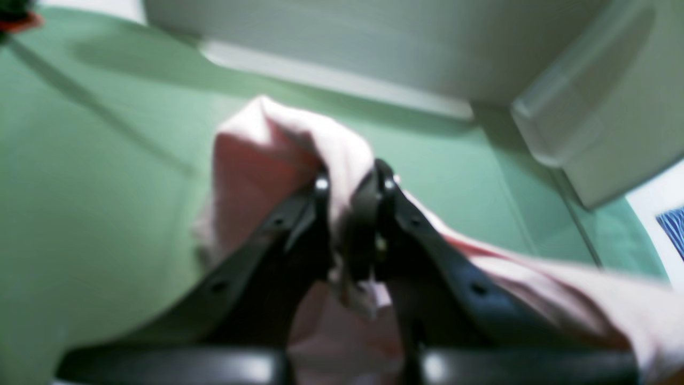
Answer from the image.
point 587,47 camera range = 22.0 inches.
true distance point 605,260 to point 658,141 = 8.3 inches.
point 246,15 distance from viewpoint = 19.2 inches.
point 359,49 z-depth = 21.3 inches.
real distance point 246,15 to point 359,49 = 8.0 inches.
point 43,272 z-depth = 10.3 inches.
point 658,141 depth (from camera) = 18.2 inches.
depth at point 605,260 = 18.9 inches.
